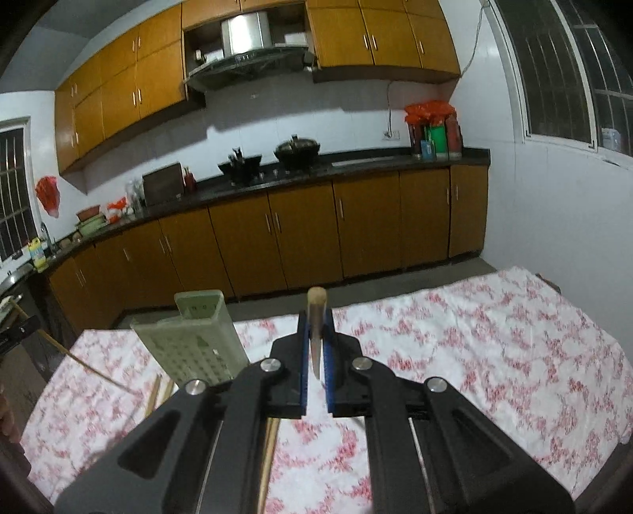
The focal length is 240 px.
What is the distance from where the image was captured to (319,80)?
149.8cm

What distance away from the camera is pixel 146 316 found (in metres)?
1.62

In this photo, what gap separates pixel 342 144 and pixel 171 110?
1375 mm

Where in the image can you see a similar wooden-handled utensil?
(317, 305)

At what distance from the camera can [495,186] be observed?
4.396 ft

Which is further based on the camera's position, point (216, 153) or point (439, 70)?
point (216, 153)

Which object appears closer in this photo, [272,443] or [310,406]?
[272,443]

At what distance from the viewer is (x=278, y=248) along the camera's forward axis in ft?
4.93

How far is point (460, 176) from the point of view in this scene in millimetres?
1373

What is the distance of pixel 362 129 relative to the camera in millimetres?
1740

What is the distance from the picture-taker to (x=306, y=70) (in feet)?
4.96

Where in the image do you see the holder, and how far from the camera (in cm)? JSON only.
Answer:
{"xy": [198, 340], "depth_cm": 25.7}

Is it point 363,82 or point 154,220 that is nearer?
point 154,220

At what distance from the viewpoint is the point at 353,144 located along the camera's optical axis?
1.79 metres

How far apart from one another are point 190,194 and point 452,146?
2.11 meters

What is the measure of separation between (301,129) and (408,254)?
4.069 feet

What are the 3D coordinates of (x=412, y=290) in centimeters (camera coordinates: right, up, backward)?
(63.6, -20.8, -148.3)

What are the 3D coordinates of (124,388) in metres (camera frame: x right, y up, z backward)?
(-0.350, -0.241, -0.294)

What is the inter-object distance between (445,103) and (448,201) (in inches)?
36.50
